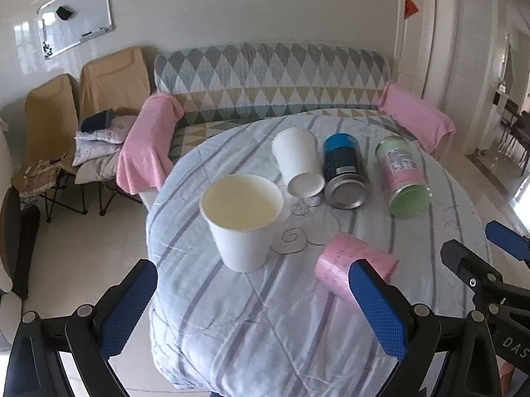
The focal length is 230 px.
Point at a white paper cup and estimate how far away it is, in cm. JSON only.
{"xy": [240, 207], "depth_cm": 19.9}
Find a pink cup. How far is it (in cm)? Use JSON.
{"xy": [332, 265], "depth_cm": 19.3}
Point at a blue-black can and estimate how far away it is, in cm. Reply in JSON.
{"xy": [347, 190], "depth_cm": 27.4}
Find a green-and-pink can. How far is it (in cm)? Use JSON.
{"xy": [408, 193], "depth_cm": 25.1}
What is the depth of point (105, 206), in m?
1.278
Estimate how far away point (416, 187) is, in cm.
24.3
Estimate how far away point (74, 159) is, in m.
1.008
